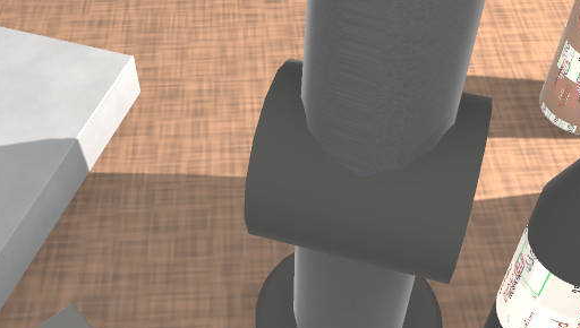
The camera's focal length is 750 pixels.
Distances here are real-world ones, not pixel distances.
> Find the distance between the spot at <497, 149> and the spot at <428, 141>. Roughly is fine.
Close to 12 inches.
> distance from camera to the spot at <431, 247>? Roughly is fine.
The camera is 12 inches from the spot at <431, 247>.
> How much depth separates the spot at <428, 141> from the spot at <168, 250>? Roughly is fine.
Something like 9 inches.
> Estimate the depth separation of the spot at <497, 149> relative to the spot at <551, 236>. Roughly is fine.
About 9 inches further away.
> From where this photo was taken, how far away is the spot at <359, 281>? Roughly is fine.
I'd say 15 inches.
